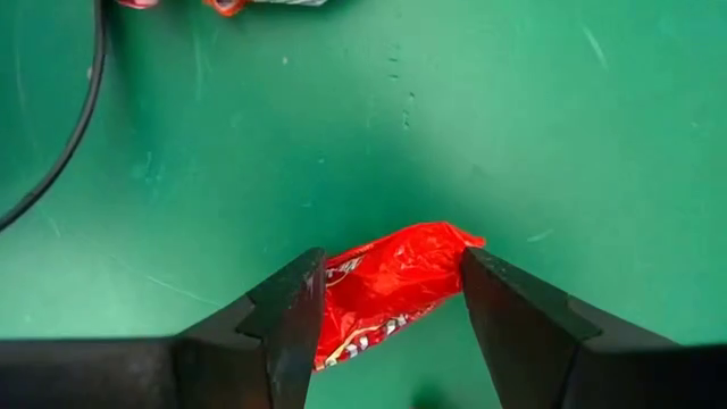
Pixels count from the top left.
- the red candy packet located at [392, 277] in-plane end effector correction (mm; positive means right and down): -2, 3
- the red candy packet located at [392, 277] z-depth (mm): 109
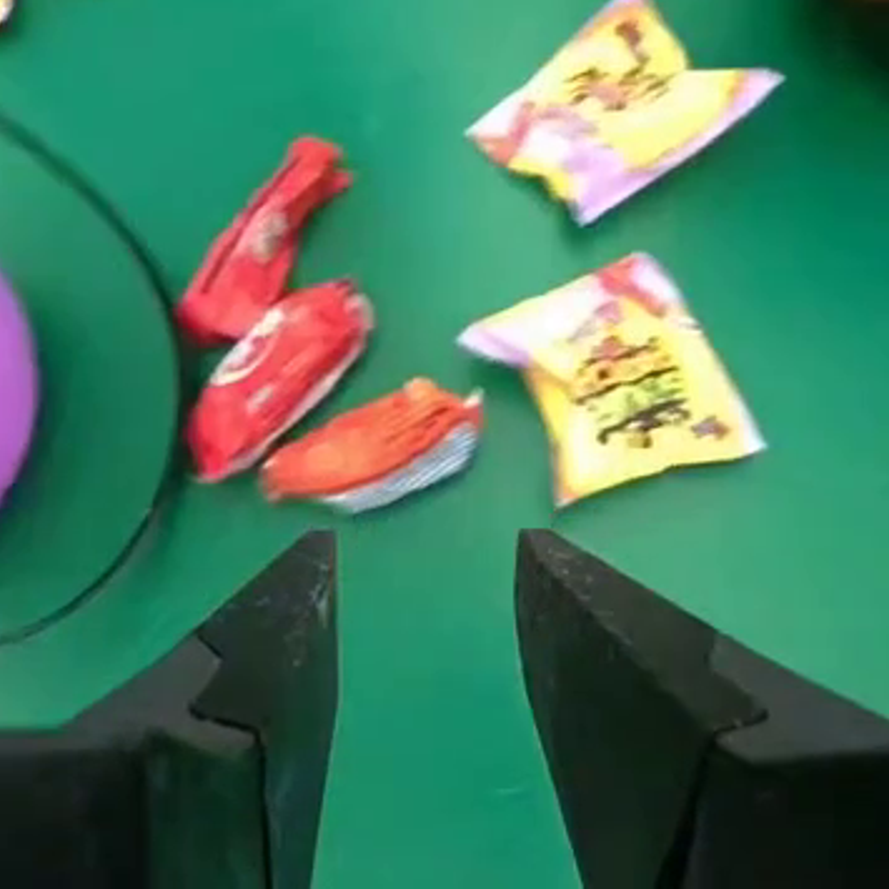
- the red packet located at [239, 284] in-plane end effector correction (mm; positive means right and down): -51, -4
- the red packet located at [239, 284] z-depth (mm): 287
